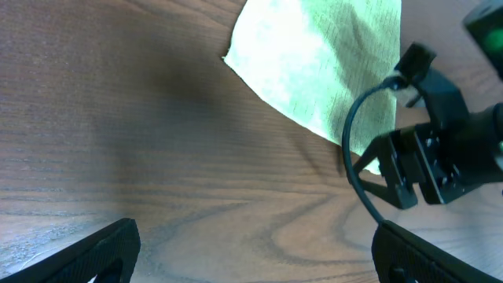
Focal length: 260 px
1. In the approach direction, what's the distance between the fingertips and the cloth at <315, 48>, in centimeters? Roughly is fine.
27cm along the approach axis.
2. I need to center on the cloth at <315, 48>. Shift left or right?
Pretty sure it's right.
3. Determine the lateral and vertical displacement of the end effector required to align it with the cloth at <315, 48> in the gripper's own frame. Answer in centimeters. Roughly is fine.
Move 8cm to the right and 4cm up.
